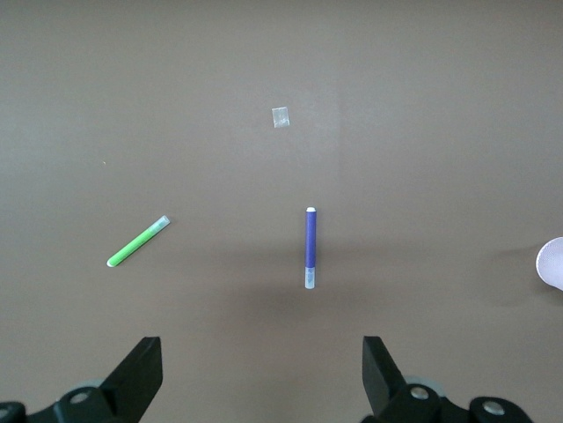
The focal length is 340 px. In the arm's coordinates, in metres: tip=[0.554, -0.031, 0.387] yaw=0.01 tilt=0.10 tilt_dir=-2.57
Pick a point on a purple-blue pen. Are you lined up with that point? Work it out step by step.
Purple-blue pen: at (311, 213)
Spot straight below the gripper: (298, 219)
Error right in the picture: about 0.021 m
Error up in the picture: about 0.009 m
Picture right, in the arm's axes = (cos(yaw), sin(yaw)) = (cos(0.01), sin(0.01)) = (1.000, 0.010)
Picture up, in the arm's axes = (-sin(yaw), cos(yaw)) = (-0.010, 1.000)
Move = error right * picture right + error up * picture up = 0.021 * (1.000, 0.010) + 0.009 * (-0.010, 1.000) = (0.021, 0.009) m
Target = tip + move = (0.554, -0.031) + (0.021, 0.009) = (0.575, -0.022) m
Length of the move = sqrt(0.021^2 + 0.009^2) = 0.023 m
Lined up (within 0.02 m)? 0.023 >= 0.02, so no
